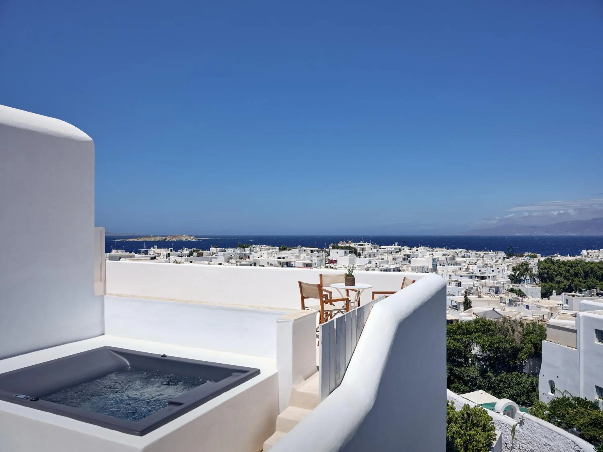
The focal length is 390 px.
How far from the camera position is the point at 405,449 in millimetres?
3266

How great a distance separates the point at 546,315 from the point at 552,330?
14243mm

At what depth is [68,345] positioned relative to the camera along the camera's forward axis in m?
5.00

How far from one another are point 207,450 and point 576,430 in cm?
1652

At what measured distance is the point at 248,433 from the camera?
3.18 m

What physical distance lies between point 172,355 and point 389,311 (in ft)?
8.65

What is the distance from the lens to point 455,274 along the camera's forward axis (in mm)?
51094

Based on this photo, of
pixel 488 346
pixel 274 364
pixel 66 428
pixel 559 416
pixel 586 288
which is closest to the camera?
pixel 66 428

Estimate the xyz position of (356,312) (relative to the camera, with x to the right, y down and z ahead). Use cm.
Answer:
(43, 68, 305)

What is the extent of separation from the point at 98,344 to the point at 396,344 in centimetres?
394

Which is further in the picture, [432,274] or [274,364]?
[432,274]

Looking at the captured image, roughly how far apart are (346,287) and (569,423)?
47.2ft

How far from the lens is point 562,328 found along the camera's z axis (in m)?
20.7

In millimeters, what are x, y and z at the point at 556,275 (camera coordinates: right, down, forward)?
(33187, 6407, 50906)

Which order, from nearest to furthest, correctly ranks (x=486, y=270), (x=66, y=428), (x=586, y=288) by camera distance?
(x=66, y=428) < (x=586, y=288) < (x=486, y=270)

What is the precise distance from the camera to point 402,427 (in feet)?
10.4

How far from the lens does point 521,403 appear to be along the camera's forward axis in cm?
2455

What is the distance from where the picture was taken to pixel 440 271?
48.0 metres

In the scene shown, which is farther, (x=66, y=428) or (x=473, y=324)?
(x=473, y=324)

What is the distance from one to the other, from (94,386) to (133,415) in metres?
0.98

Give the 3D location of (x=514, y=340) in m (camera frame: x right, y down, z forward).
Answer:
(15.09, 8.13, 27.64)

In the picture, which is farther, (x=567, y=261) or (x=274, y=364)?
(x=567, y=261)

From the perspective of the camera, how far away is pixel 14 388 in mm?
3525
